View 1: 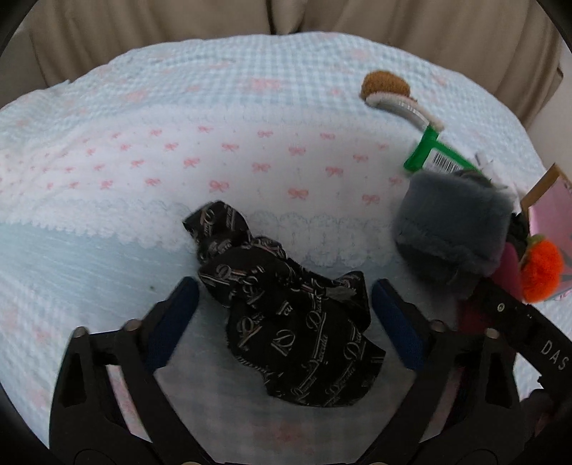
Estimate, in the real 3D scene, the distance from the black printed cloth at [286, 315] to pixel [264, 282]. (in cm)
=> 1.7
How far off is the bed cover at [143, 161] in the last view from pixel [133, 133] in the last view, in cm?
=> 6.7
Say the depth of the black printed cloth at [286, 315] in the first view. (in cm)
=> 8.7
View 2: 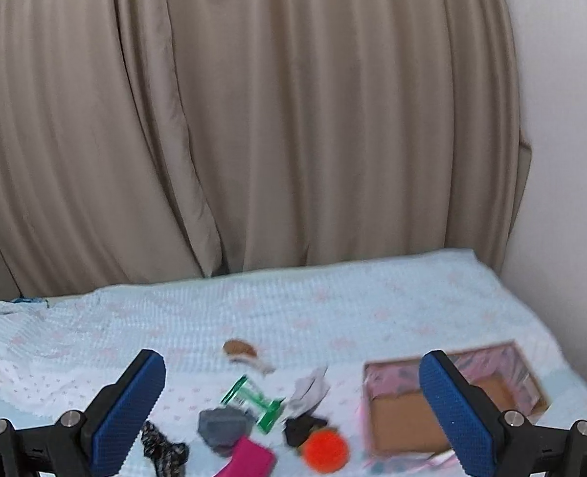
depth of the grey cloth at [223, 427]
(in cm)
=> 40.1
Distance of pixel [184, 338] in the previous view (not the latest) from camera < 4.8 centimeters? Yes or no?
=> no
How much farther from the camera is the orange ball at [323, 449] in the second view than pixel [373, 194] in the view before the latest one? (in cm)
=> 18.5
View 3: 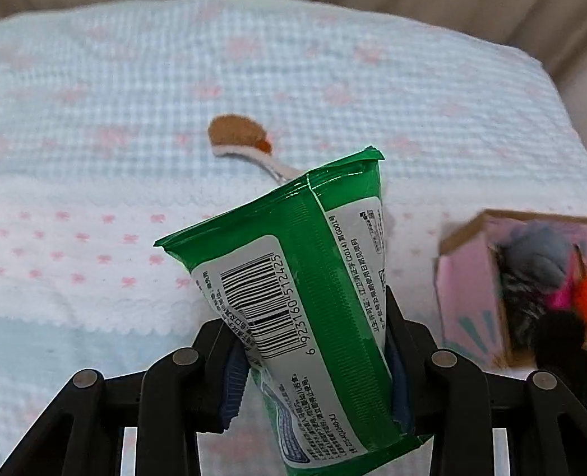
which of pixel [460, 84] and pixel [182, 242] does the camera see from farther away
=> pixel [460, 84]
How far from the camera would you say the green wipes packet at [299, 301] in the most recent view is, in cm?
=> 9.5
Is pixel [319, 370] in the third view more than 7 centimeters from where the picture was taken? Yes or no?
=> yes
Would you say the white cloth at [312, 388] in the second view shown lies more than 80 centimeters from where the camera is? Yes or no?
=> no
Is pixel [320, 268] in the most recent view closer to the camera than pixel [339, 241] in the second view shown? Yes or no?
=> yes
